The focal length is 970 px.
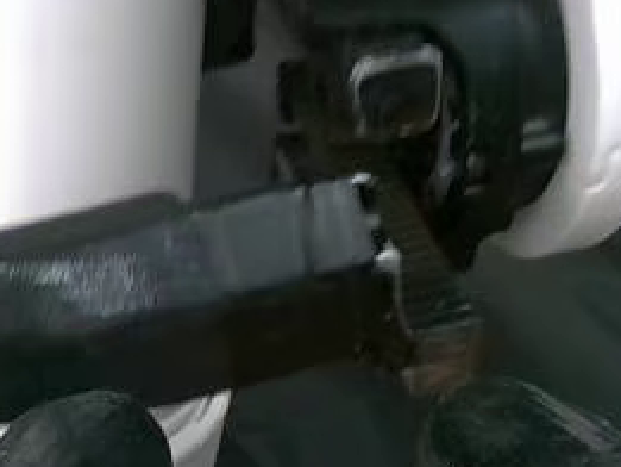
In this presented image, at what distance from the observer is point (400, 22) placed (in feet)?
0.413

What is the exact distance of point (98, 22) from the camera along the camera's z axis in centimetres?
11.8

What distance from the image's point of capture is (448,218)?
0.435 feet

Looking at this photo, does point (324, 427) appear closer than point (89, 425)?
No

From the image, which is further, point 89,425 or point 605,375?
point 605,375

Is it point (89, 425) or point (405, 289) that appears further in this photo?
point (405, 289)

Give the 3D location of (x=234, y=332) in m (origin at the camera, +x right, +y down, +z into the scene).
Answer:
(-0.009, 0.012, 0.111)

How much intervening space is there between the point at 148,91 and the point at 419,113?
0.034 m

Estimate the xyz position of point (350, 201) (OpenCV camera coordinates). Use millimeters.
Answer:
(5, -3, 115)

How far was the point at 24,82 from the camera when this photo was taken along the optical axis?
119mm

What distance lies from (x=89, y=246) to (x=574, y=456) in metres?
0.059

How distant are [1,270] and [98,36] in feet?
0.102

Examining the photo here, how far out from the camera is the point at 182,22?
0.126m

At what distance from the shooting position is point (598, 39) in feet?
0.411

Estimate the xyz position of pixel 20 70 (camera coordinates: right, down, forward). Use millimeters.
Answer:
(-35, -20, 119)

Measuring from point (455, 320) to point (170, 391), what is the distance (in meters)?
0.035

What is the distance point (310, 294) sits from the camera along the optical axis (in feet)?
0.365

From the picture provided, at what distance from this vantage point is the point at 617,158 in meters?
0.130

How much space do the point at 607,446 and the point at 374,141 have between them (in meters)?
0.060

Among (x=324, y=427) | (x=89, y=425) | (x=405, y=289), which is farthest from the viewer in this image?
(x=324, y=427)

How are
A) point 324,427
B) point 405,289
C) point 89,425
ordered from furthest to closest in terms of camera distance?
point 324,427, point 405,289, point 89,425

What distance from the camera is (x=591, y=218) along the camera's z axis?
13.6cm
